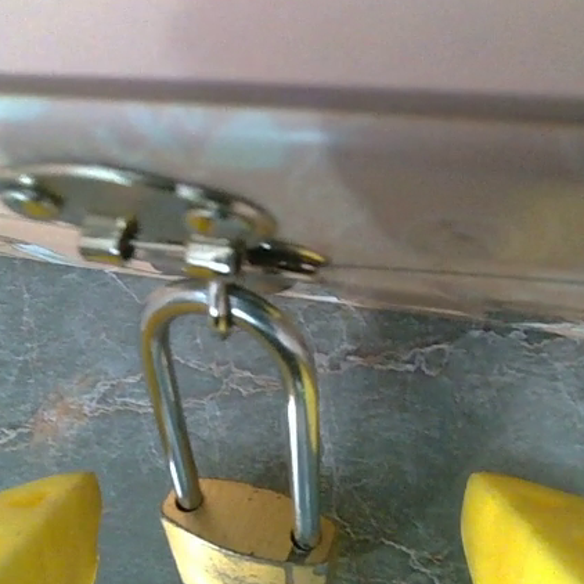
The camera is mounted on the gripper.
- Lateral offset, tool tip to the padlock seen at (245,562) in mm? Just the number. Use signs: + is right.
= -6
